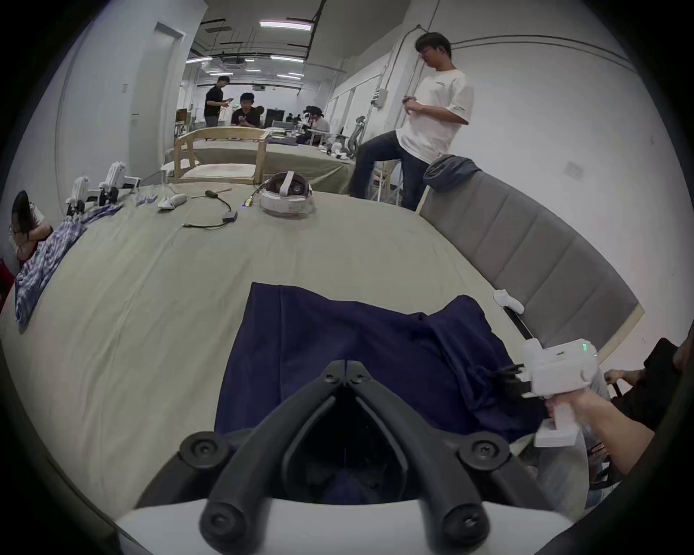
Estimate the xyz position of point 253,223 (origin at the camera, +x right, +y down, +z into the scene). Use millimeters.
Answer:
(-283, -165, 568)

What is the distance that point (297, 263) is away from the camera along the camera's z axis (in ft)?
1.56

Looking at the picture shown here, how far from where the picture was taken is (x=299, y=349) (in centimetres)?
28.9

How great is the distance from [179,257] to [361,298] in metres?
0.44

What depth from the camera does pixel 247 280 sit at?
390 millimetres

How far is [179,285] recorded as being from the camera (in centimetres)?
32.1

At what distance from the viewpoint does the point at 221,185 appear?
0.77m

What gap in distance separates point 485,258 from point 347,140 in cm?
398.6

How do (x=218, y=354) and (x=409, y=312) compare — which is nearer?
(x=218, y=354)

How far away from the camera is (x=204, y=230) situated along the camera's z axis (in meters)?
0.48

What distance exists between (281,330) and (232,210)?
0.51 meters

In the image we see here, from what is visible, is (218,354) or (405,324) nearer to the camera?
(218,354)

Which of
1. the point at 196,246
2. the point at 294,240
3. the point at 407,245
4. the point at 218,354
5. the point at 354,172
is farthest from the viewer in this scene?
the point at 354,172

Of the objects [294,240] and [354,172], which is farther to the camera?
[354,172]

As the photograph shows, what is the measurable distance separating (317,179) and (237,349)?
1949 mm

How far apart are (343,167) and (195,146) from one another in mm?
1495

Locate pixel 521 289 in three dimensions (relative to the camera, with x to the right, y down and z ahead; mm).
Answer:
(633, 41, 569)

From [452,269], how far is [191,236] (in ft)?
2.76

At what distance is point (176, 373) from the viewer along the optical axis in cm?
20.9

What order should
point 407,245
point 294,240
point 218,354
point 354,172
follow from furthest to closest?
point 354,172, point 407,245, point 294,240, point 218,354

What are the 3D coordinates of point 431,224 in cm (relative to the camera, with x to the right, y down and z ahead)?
(46.4, -29.7, 105.2)

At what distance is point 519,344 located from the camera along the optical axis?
0.47 meters

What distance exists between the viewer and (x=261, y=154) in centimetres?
95.9
